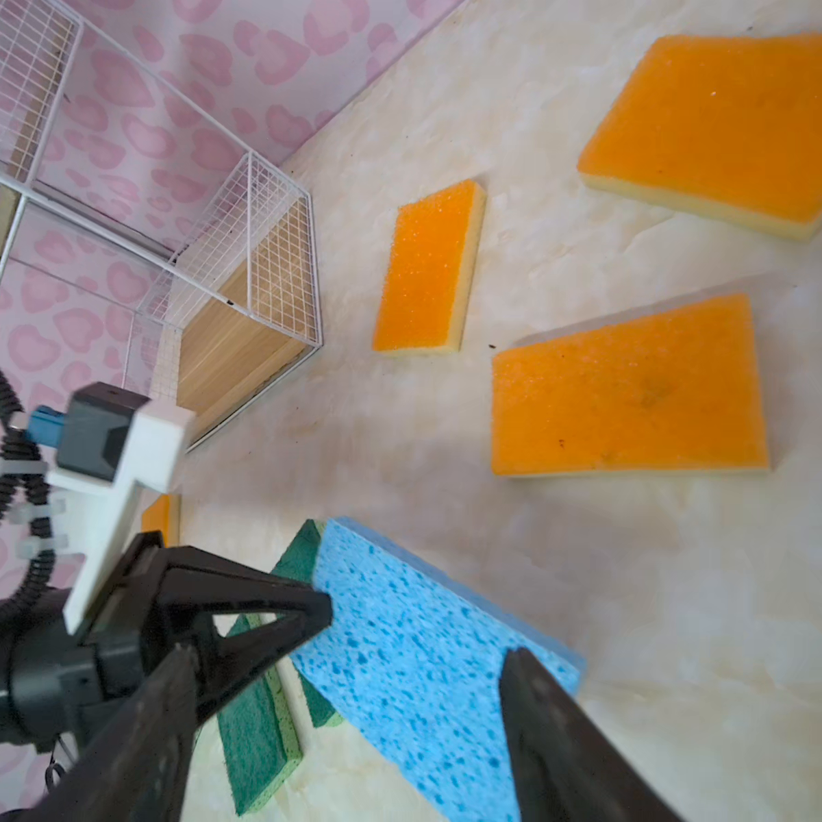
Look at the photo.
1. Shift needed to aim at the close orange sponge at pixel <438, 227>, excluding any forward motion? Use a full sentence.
To line the gripper up with the close orange sponge at pixel <438, 227>, it should move 7.1 centimeters right and 5.0 centimeters up.
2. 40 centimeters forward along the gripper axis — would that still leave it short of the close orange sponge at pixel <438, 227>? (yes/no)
No
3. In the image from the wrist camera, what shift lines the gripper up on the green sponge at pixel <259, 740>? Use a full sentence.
The planar move that aligns the end effector with the green sponge at pixel <259, 740> is 6.1 centimeters left and 27.0 centimeters down.
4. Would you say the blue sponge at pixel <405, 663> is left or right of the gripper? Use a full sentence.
To grasp the blue sponge at pixel <405, 663>, the jaws have to slide right.
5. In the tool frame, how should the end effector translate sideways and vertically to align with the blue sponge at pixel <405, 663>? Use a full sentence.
The in-plane displacement from the gripper axis to the blue sponge at pixel <405, 663> amounts to 2.7 centimeters right and 8.9 centimeters down.
